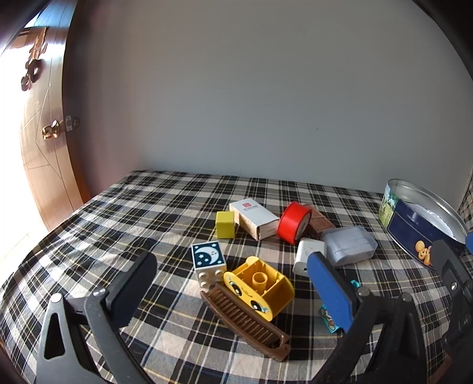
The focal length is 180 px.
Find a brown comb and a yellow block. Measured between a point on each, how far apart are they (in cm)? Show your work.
Brown comb: pixel (258, 332), depth ≈ 12.4 cm
Yellow block: pixel (224, 220), depth ≈ 24.1 cm
Gap across the image ≈ 9.2 cm
Depth gap = 24.1 - 12.4 = 11.7 cm
Distance = √(gap across the image² + depth gap²) = √(9.2² + 11.7²) = 14.9 cm
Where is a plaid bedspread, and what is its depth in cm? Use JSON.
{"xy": [160, 212], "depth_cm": 30.8}
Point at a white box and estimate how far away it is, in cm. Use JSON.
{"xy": [253, 218], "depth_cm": 24.4}
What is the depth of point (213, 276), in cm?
17.1
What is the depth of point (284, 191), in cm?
37.9
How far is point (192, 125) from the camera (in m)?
0.433
